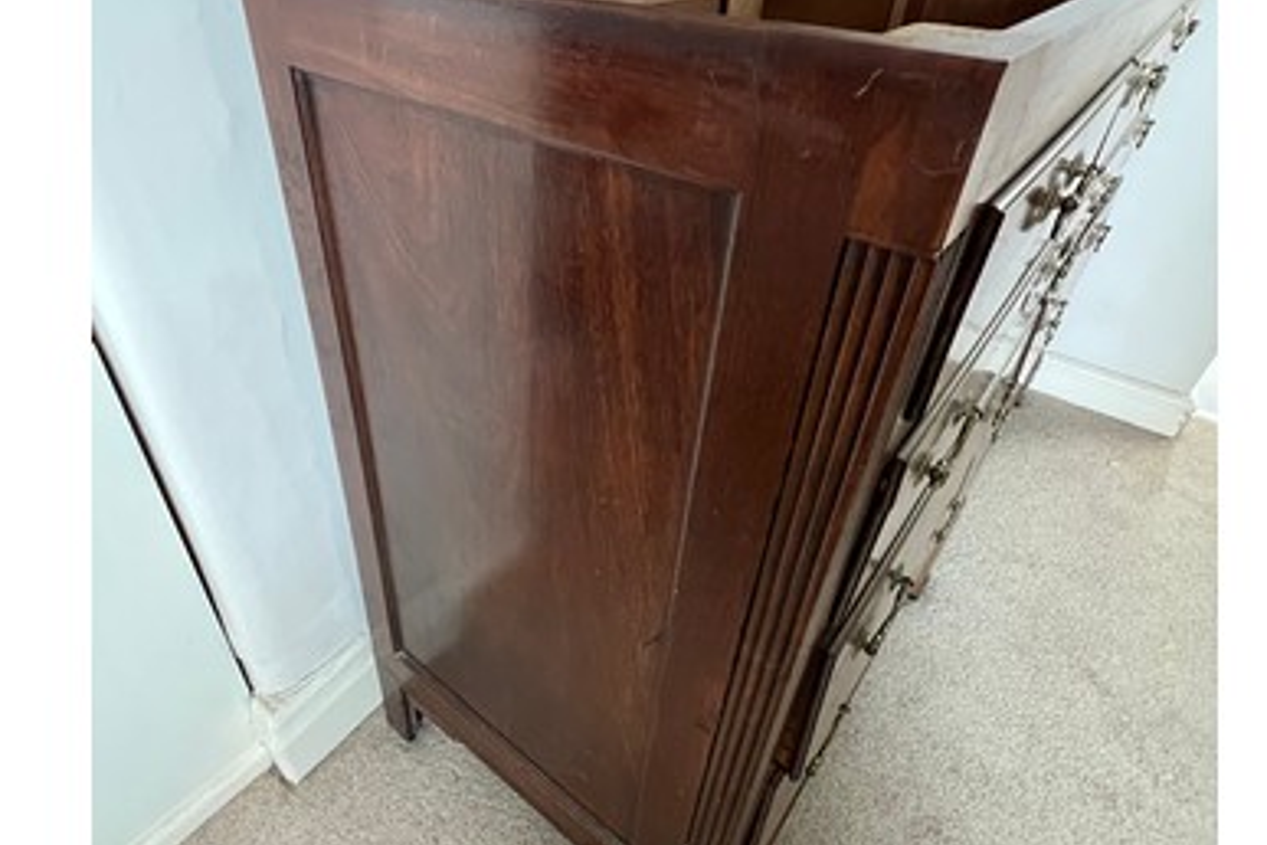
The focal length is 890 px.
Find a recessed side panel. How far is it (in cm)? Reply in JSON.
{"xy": [522, 407], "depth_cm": 73.1}
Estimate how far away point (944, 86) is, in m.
0.448
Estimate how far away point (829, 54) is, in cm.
46.2
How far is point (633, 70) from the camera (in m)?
0.519
